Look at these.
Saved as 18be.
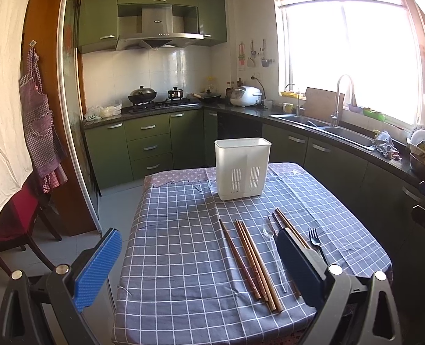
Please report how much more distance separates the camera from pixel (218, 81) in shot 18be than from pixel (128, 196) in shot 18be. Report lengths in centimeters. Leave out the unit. 53
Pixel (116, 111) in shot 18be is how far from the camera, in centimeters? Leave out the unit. 171
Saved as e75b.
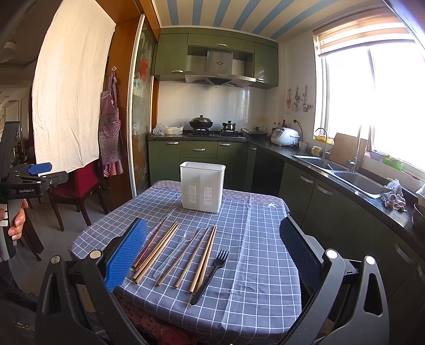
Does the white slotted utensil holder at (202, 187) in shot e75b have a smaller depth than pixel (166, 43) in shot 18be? Yes
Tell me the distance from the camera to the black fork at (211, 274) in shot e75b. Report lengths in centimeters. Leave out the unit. 31
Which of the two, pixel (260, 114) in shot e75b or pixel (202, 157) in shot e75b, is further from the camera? pixel (260, 114) in shot e75b
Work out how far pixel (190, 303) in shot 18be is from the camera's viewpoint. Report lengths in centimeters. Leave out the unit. 25
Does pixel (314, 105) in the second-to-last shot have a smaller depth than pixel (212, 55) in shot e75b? Yes
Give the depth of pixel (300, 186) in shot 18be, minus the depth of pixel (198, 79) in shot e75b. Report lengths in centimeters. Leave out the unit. -142
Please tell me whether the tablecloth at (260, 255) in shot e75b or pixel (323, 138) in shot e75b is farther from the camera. pixel (323, 138) in shot e75b
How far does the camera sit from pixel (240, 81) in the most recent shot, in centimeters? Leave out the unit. 191
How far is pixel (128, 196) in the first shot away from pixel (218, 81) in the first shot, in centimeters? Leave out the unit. 182
